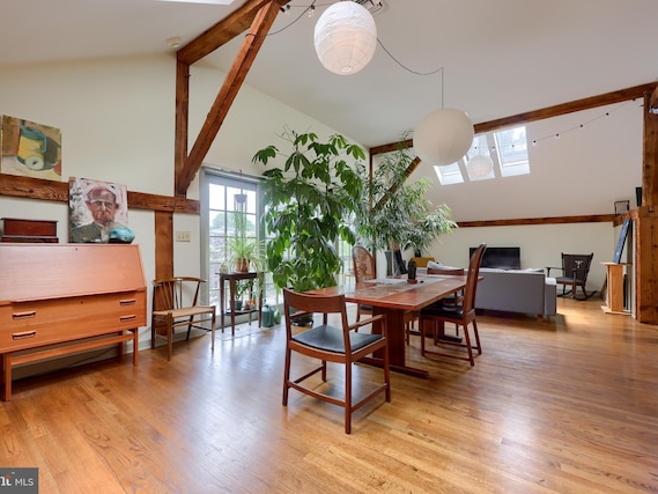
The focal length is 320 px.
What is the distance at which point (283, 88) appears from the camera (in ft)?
14.2

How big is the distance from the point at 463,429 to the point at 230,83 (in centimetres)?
329

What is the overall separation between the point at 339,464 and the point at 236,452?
53 centimetres

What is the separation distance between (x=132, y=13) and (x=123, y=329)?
2512 millimetres

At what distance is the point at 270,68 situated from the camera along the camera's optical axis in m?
3.85

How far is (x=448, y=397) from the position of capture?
2.25 metres

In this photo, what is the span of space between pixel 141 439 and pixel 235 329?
2.24 metres

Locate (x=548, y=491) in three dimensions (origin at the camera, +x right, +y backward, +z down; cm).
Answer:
(94, -139, 105)

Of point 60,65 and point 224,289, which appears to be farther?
point 224,289

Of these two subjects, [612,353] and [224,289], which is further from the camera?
[224,289]

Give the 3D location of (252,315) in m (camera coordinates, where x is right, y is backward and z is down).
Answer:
(-1.05, -4.45, 0.94)

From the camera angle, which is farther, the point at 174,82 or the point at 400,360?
the point at 174,82

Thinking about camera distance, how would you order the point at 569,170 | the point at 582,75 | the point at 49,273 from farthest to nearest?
the point at 569,170
the point at 582,75
the point at 49,273

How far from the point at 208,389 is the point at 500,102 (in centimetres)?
510

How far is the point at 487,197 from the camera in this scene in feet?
23.4

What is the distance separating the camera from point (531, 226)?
7.37m

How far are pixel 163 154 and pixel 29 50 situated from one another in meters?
1.25

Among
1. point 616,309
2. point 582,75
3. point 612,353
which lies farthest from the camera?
point 616,309

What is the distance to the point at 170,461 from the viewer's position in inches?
62.4

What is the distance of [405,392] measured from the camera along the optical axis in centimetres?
232

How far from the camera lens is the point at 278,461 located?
1.58 m

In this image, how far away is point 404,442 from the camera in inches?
67.9

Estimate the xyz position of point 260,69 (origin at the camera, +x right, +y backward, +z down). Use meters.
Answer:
(-0.83, -3.89, -2.13)
